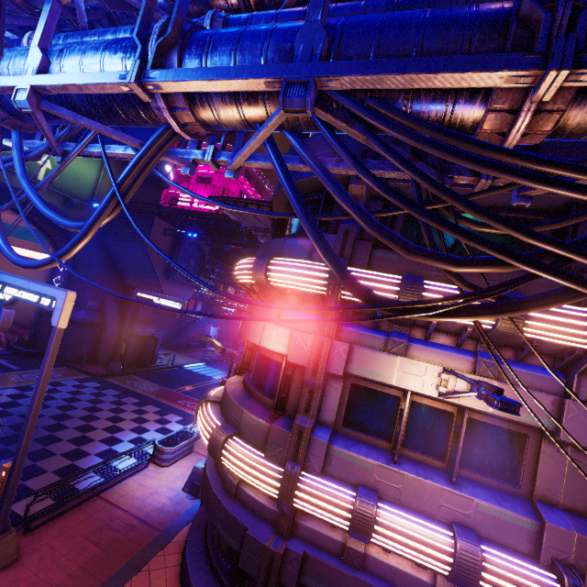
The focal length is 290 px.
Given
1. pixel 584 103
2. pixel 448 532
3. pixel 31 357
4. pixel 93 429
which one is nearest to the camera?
pixel 584 103

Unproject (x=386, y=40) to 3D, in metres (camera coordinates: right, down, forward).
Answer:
(1.10, -3.00, 3.48)

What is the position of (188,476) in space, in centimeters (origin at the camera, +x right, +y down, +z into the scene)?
(-469, 818, 1312)

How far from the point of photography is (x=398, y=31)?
3.46 metres

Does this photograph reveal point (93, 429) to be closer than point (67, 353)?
Yes

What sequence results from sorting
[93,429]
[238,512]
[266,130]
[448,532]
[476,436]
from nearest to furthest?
[266,130] < [448,532] < [476,436] < [238,512] < [93,429]

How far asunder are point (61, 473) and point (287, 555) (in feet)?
34.6

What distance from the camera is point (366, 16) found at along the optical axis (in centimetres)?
370

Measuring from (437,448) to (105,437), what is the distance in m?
15.7

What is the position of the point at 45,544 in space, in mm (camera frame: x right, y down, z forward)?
(-7139, 7218, 8445)

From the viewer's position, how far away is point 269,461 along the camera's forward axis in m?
6.68

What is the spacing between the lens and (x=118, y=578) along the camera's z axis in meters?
7.97

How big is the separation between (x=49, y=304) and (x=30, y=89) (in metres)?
5.44

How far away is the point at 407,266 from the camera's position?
6.79 meters

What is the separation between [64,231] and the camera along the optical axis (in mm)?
24688

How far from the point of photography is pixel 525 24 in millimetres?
2990

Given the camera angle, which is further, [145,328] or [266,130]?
[145,328]

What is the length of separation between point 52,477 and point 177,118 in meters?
14.0

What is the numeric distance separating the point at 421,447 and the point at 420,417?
65cm

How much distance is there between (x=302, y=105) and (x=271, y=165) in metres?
2.30

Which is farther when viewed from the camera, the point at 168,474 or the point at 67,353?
the point at 67,353

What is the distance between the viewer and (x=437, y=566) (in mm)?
5418

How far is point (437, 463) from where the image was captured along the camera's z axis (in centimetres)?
652
